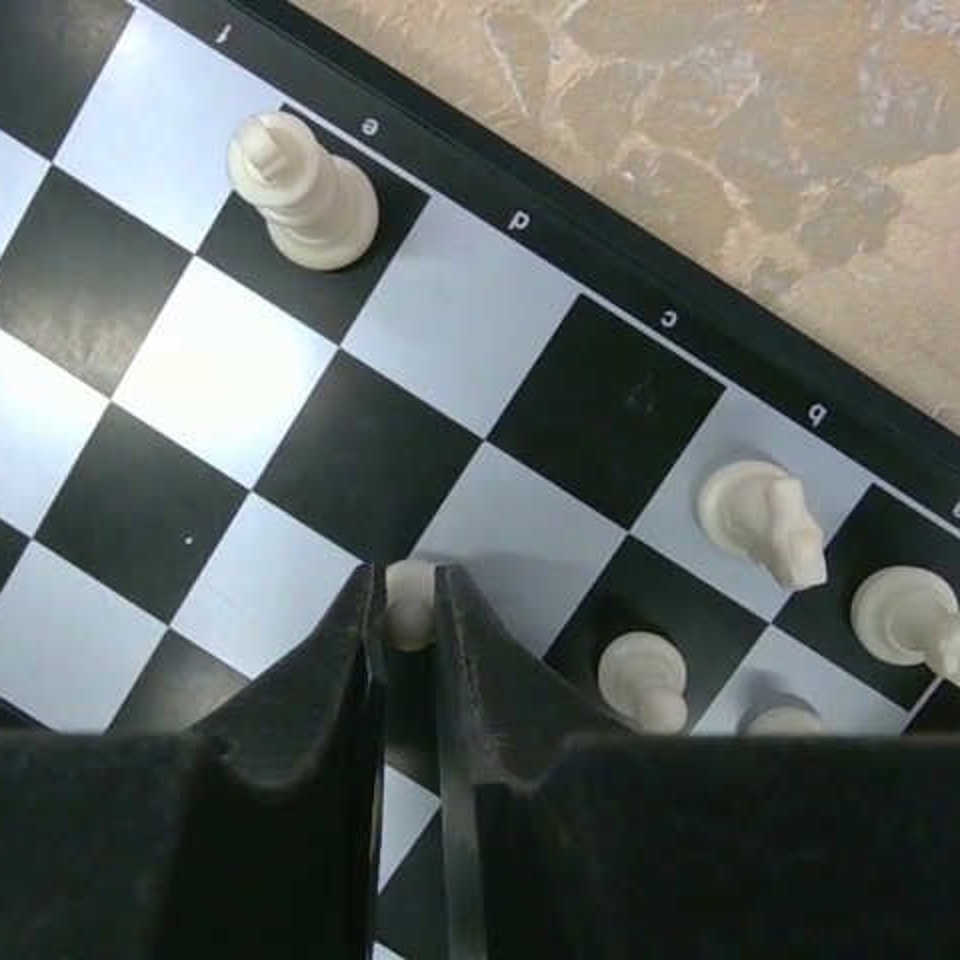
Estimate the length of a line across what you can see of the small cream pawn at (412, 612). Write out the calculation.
Actual size ≈ 1.6 cm
Edge pixels: (412, 561), (412, 651)
Apparent size = 651 − 561 = 90 px
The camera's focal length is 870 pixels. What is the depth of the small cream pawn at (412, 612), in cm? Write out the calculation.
Depth = focal length × actual size / apparent size = 870 × 1.6 / 90 = 15.5 cm
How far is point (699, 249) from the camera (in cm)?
16.9
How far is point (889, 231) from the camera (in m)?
0.166
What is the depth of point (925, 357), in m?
0.169
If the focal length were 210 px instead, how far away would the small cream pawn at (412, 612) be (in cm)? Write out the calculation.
Depth = focal length × actual size / apparent size = 210 × 1.6 / 90 = 3.7 cm
